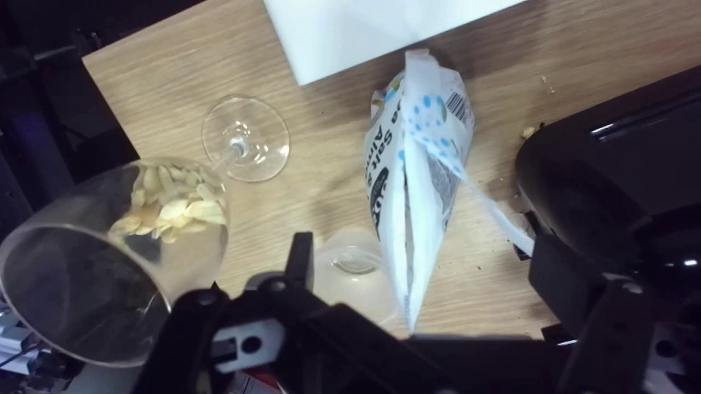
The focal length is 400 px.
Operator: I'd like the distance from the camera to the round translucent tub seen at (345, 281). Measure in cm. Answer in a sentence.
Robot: The round translucent tub seen at (345, 281) has a depth from the camera of 40.3 cm.
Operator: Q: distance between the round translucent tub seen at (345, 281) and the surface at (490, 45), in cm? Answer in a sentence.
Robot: The distance from the round translucent tub seen at (345, 281) to the surface at (490, 45) is 24.8 cm.
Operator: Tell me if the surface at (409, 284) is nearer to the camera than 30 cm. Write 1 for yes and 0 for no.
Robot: 1
